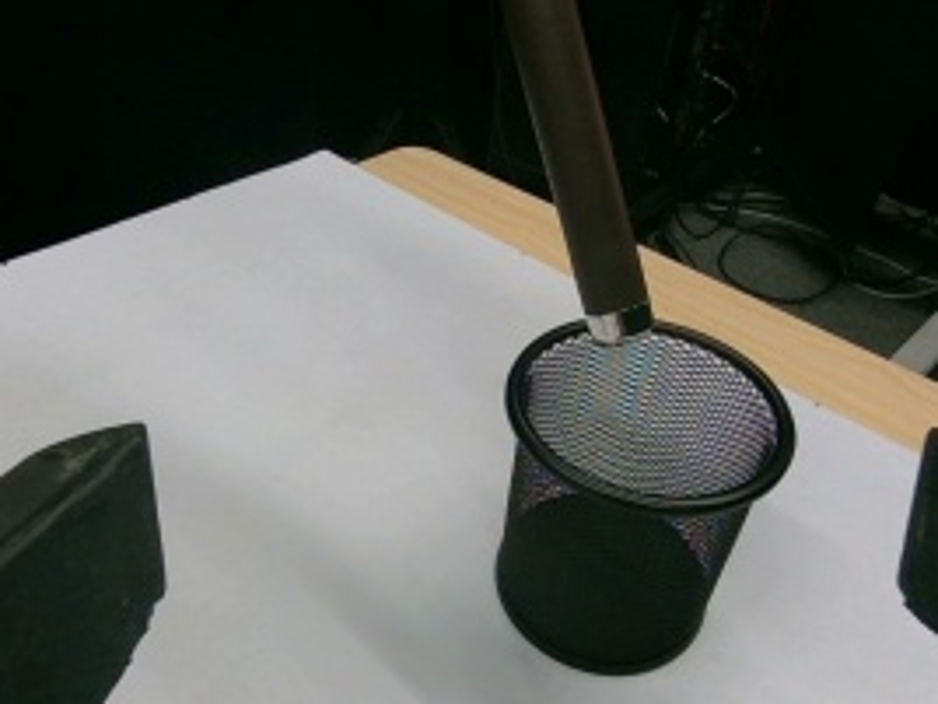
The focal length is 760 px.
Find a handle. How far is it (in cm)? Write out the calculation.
Location: (582, 211)
Endpoints: (548, 165), (609, 150)
Size in the image = sqrt((609 - 548)**2 + (165 - 150)**2) = 63 px
Real size ~ 1.7 cm
Depth = focal length * real size / size in the image = 760 * 1.7 / 63 = 20.5 cm
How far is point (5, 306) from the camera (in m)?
0.423
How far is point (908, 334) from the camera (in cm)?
153.4
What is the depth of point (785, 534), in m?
0.327
